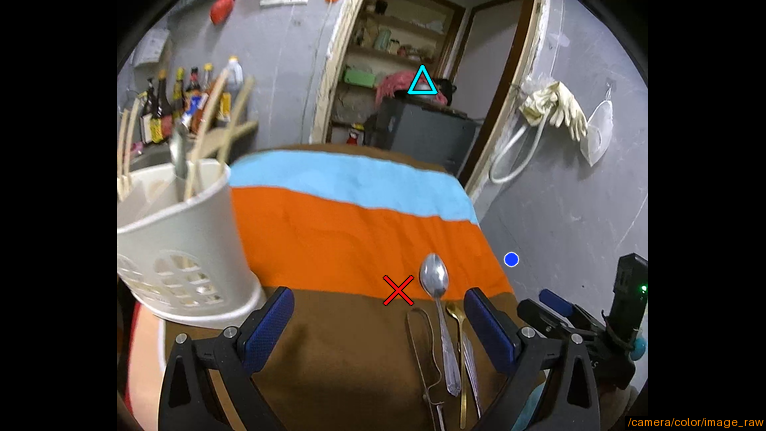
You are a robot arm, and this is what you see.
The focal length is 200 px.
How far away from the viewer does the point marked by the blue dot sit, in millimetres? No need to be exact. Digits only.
742

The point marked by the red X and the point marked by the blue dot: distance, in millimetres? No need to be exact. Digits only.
760

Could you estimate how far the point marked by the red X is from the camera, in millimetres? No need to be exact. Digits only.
218

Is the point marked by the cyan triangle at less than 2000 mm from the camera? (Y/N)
Y

